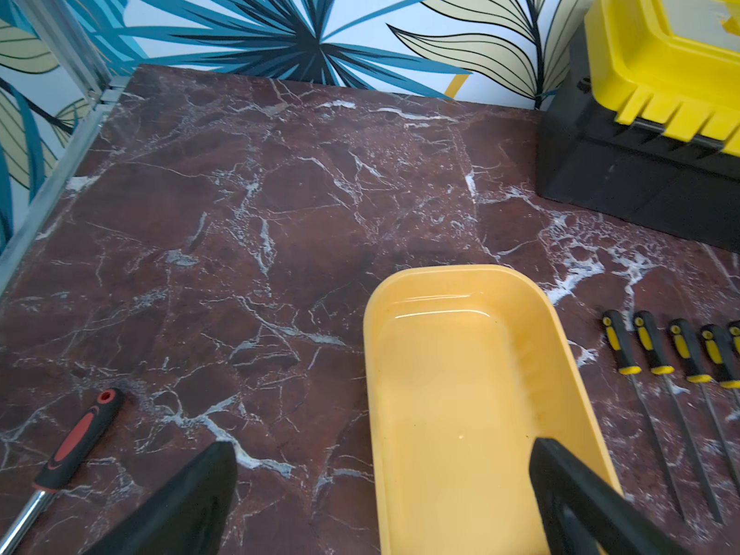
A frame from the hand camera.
* **farther of the spot at (60, 51) and the worktop at pixel (276, 215):** the spot at (60, 51)
* **the spot at (367, 167) depth value:** 0.40 metres
* **range to the spot at (181, 232):** 0.34 metres
